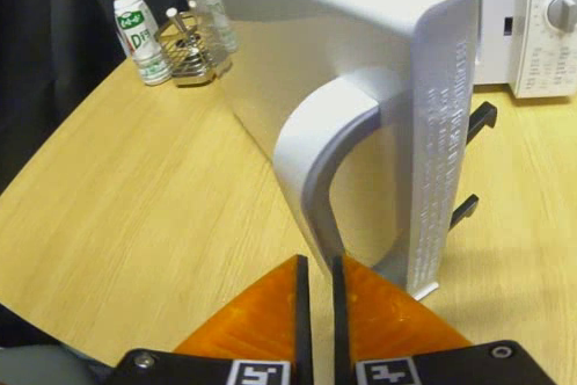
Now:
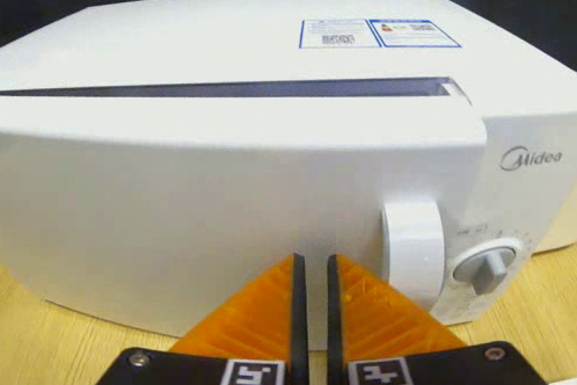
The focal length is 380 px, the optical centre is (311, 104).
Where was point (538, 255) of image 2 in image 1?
out of view
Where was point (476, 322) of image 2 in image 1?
[572, 103]
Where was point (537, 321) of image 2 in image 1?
out of view
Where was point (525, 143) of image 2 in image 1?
out of view
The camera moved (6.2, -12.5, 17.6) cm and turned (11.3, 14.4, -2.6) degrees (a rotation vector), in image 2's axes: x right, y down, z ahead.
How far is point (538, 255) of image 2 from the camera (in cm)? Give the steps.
Same point in image 1: out of view, so can't triangulate
Estimated depth ≈ 30.9 cm
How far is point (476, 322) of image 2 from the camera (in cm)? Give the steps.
Same point in image 1: (572, 103)
Lens distortion: too large to triangulate
Estimated depth ≈ 25.2 cm
